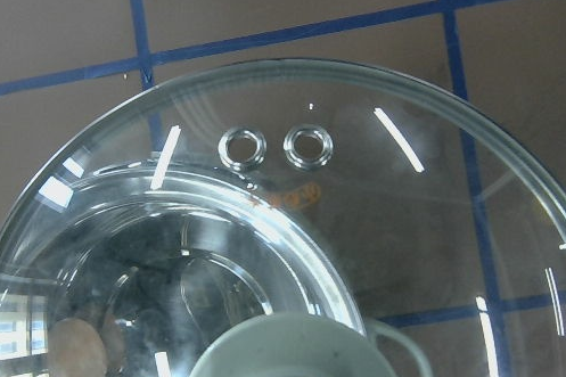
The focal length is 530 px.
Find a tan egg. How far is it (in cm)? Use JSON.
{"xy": [78, 353], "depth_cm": 24.2}
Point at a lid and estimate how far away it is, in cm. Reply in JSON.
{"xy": [465, 272], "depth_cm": 39.5}
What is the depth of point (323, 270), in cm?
26.5
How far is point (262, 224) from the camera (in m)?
0.265
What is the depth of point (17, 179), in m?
0.441
